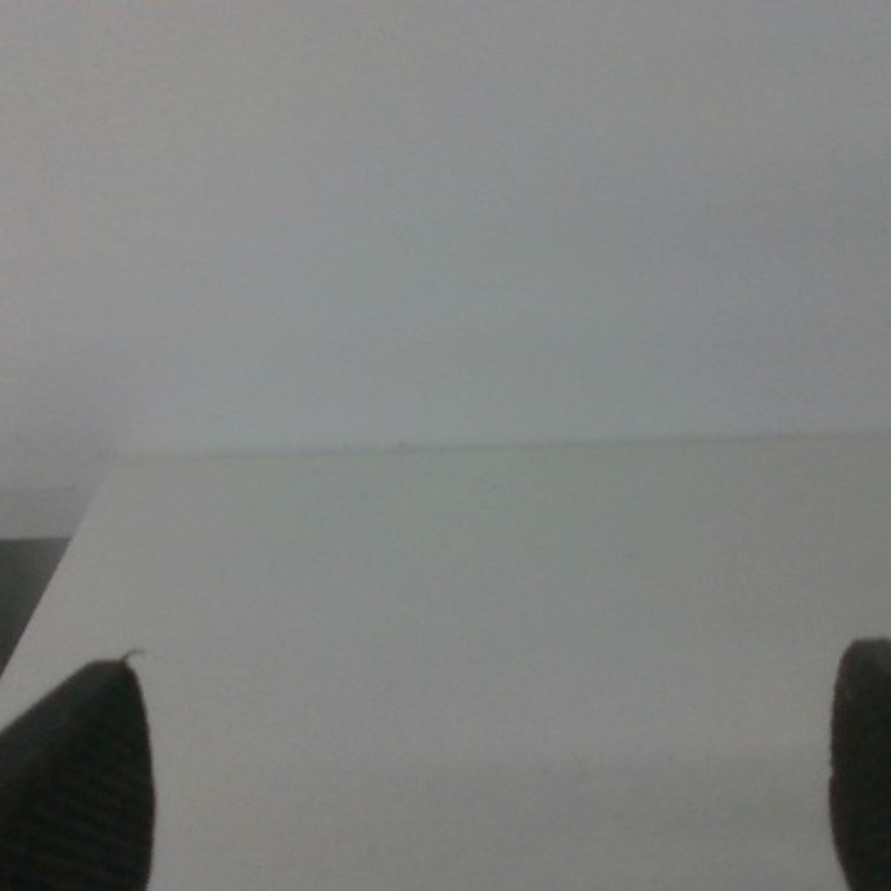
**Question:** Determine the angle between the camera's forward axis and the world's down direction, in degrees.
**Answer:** 61

